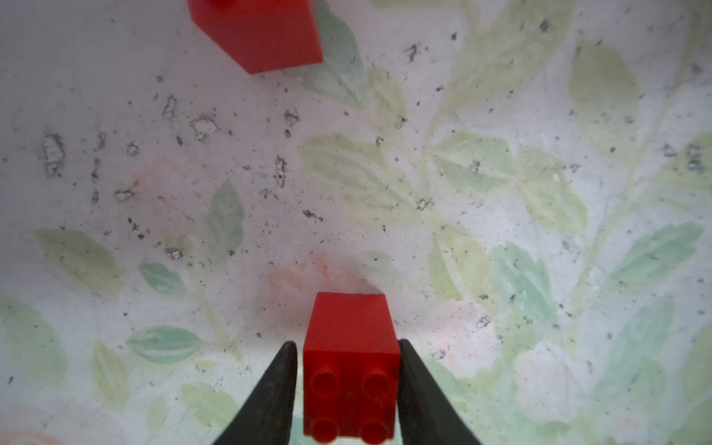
How far off is the small red brick at [349, 366] from whoever took this picture?
8 centimeters
What's the depth of point [99, 338] in this frame?
12 centimeters
Along the viewing direction, how far away is point [476, 138]?
11 centimeters
distance from camera to point [248, 284]?
12 centimeters
